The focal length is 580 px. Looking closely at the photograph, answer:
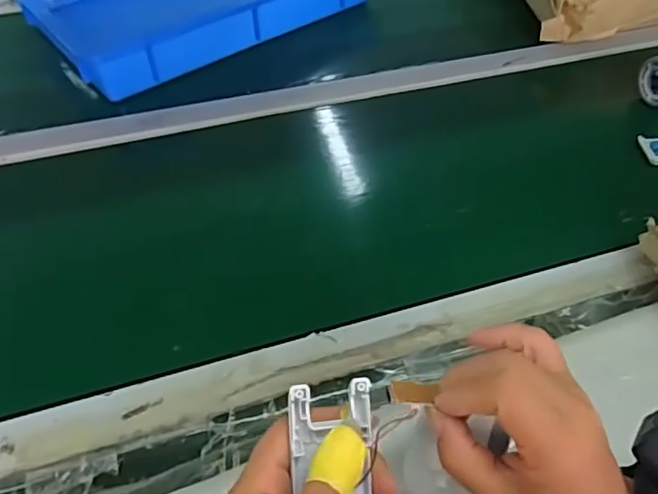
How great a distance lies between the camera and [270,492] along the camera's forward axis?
10.63 inches

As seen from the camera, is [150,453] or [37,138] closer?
[150,453]

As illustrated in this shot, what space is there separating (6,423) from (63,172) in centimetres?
39.1

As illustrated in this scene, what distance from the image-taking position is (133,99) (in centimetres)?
73.1

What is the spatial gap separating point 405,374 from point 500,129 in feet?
1.597

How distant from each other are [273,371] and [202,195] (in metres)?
0.480

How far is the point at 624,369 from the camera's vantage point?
0.428 m

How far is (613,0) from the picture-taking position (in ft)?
2.131

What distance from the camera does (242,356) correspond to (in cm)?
45.8

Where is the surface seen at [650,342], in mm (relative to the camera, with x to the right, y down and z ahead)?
(255, 75, 432)

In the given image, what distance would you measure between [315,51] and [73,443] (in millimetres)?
634

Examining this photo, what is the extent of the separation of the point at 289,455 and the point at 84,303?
34.7cm

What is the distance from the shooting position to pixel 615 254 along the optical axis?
485mm

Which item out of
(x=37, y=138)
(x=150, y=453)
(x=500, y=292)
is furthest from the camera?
(x=37, y=138)

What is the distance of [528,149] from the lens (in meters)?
0.758

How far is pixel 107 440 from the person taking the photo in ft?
1.403

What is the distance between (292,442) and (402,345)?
0.600 feet

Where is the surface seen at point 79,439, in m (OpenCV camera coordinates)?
(-0.167, 0.130, 0.430)

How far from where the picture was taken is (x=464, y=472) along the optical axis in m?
0.284

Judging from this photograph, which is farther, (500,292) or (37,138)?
(37,138)

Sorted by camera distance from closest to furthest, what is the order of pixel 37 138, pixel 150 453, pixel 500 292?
pixel 150 453 → pixel 500 292 → pixel 37 138

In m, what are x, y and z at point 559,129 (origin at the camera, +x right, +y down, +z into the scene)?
(0.313, -0.160, 0.737)
